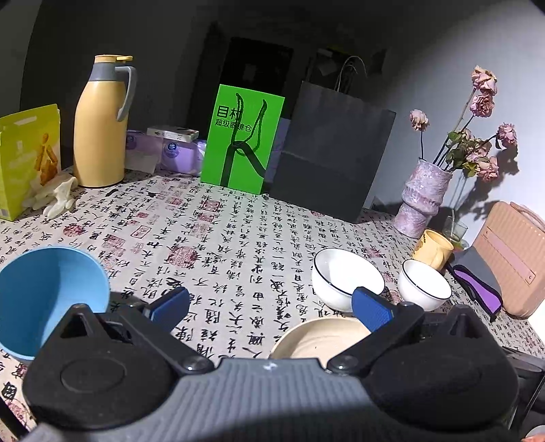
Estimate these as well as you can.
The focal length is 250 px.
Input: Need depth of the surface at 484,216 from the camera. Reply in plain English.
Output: Maybe 0.744 meters.
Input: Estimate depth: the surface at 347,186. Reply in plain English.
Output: The surface at 347,186 sits about 0.664 meters away.
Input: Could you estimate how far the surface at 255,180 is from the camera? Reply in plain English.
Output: Roughly 0.694 meters from the viewpoint.
